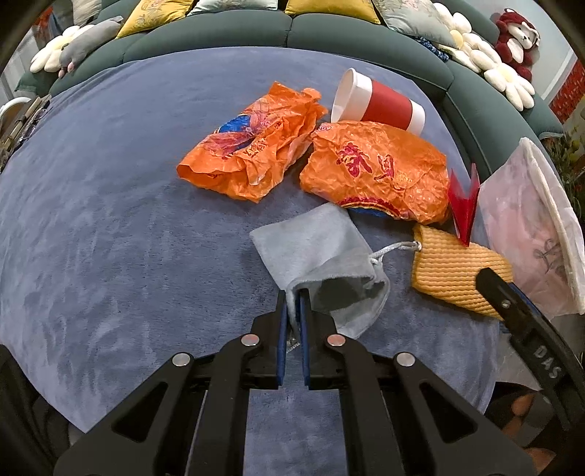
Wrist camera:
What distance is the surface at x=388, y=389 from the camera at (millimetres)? Approximately 62 millimetres.
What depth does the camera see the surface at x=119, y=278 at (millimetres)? The surface at x=119, y=278 sits about 135 millimetres away.
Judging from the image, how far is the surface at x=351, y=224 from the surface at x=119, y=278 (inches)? Looks like 7.3 inches.
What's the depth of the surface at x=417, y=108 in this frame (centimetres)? About 17.5 centimetres from the camera.
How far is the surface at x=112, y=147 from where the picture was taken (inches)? That's 7.2 inches.
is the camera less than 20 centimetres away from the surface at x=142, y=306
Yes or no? Yes.
